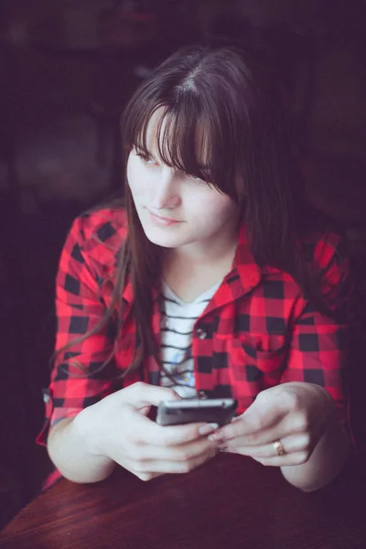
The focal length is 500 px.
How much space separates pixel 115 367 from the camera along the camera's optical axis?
0.87 metres

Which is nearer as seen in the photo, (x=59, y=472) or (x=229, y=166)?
(x=229, y=166)

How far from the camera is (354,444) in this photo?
2.59 ft

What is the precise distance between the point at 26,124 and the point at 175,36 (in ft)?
1.02

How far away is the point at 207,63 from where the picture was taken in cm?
63

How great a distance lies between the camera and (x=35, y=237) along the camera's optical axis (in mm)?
974

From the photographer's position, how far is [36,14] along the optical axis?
2.39 ft

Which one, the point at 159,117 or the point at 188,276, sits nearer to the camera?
the point at 159,117

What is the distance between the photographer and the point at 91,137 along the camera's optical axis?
0.86 m

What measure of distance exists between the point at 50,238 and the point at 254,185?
0.47 meters

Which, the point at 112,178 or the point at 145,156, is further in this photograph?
the point at 112,178

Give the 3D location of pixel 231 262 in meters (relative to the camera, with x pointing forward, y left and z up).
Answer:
(0.86, -0.08, 0.02)

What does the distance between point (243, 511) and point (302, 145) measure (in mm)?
533

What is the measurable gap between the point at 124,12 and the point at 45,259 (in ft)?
1.61

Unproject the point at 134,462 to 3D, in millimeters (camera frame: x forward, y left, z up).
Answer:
(628, 60, -237)

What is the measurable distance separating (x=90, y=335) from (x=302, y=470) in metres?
0.39

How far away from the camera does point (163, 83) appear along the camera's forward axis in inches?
24.6

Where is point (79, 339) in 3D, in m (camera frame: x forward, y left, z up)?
(0.82, 0.17, -0.11)

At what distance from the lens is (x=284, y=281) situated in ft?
2.71

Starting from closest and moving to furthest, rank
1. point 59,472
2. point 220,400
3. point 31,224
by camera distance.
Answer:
point 220,400
point 59,472
point 31,224

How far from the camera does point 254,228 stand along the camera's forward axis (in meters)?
0.76

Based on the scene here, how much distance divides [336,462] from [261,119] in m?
0.49

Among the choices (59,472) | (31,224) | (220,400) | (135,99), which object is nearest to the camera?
(220,400)
